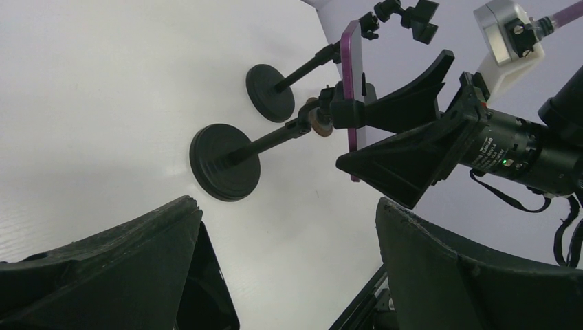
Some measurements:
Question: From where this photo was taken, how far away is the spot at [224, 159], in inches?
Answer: 16.2 inches

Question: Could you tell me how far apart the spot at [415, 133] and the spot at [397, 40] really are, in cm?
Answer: 63.9 centimetres

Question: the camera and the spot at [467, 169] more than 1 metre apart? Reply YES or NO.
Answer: NO

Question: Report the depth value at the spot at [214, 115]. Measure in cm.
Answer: 43.9 centimetres

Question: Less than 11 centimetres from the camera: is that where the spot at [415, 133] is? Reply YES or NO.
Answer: NO

